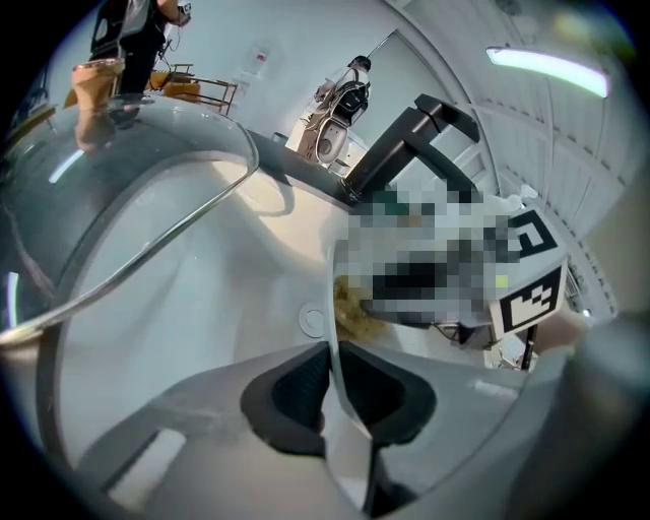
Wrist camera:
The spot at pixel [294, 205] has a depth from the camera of 17.4cm.
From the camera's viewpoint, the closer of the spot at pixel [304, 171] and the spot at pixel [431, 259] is the spot at pixel [431, 259].
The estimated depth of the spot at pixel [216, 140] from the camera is 10.5cm.
